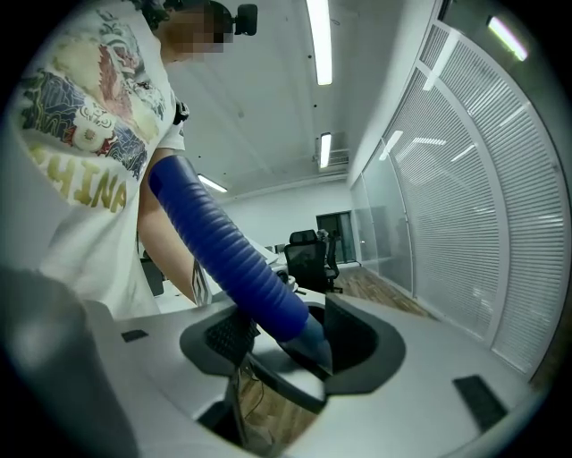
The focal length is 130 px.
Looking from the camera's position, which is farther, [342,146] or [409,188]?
[342,146]

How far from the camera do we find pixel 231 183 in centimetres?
445.6

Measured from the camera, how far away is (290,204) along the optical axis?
4.44 m

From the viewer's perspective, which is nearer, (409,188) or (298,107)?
(409,188)

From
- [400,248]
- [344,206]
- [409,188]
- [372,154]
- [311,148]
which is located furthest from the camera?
[344,206]

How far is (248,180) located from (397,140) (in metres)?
4.27

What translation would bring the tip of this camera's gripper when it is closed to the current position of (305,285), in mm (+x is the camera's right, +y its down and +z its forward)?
(208, 631, 1438)

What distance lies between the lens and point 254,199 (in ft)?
15.25

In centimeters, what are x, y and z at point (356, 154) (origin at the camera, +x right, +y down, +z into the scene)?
(157.6, -174.2, 271.7)

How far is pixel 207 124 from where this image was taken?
2041mm

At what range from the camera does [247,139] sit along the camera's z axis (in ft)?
8.99

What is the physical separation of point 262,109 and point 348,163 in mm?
2667

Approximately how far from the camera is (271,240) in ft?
14.82

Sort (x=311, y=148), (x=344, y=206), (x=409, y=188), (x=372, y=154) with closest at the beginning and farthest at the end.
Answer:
1. (x=409, y=188)
2. (x=372, y=154)
3. (x=311, y=148)
4. (x=344, y=206)

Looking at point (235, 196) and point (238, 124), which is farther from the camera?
point (235, 196)

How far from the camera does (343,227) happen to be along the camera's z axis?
429.0 centimetres

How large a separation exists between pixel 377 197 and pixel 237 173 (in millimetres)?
3876

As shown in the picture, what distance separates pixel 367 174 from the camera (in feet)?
8.03

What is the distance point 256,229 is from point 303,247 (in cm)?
327.8

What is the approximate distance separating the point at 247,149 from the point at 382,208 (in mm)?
3276

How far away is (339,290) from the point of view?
2235 millimetres

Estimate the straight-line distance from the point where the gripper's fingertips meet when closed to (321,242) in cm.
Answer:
151.2

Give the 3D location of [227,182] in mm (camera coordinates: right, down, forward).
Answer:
(-2122, -1604, 4324)

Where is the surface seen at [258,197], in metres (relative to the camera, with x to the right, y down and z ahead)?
(-1.049, -1.121, 4.623)

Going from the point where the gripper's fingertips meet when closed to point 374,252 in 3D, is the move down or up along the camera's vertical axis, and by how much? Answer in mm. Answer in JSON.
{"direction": "down", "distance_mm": 475}

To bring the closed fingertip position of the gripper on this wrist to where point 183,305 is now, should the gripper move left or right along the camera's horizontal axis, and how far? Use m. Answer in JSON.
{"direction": "left", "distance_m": 0.630}

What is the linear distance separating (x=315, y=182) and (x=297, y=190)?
0.69 metres
